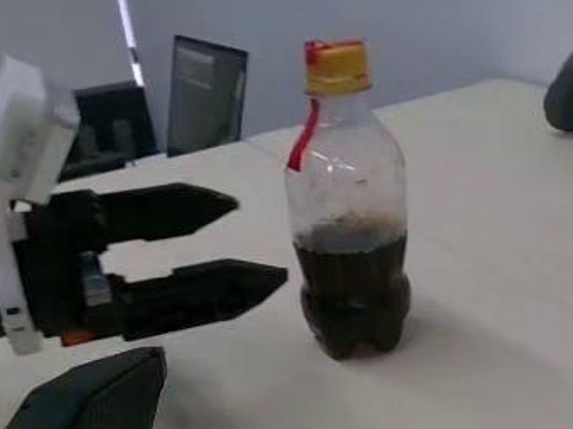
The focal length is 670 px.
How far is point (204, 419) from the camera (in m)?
0.344
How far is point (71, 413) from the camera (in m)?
0.072
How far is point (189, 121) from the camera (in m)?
1.025
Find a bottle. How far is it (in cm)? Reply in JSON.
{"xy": [346, 222], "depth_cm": 32.6}
